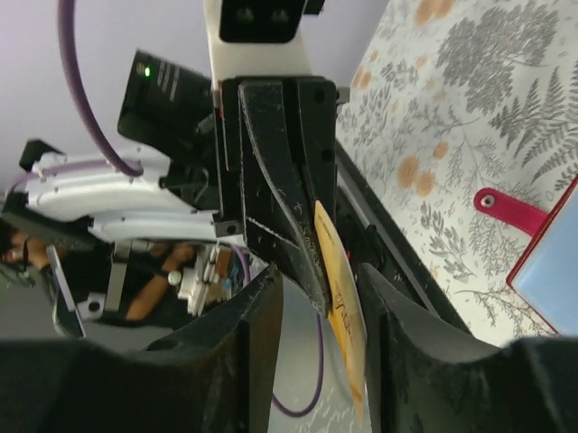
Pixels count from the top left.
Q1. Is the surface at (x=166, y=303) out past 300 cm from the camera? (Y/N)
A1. N

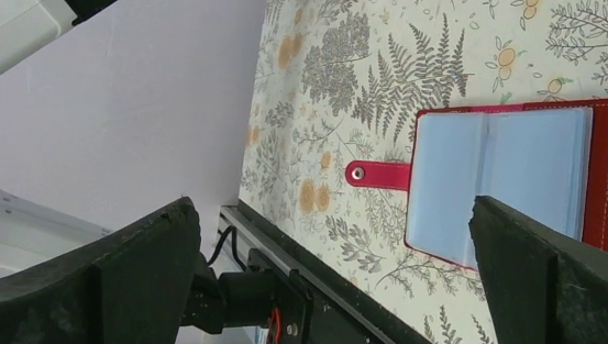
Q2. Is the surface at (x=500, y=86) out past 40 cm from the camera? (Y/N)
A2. N

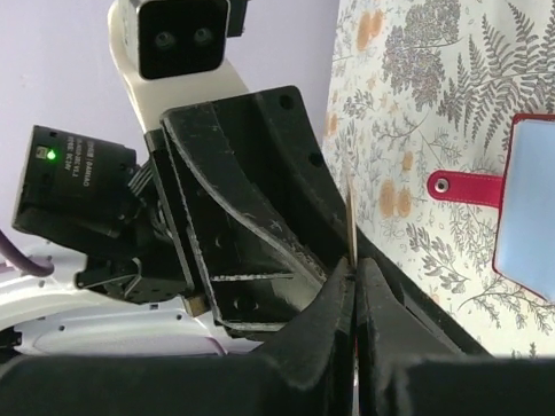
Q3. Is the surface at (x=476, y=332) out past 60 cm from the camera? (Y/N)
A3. N

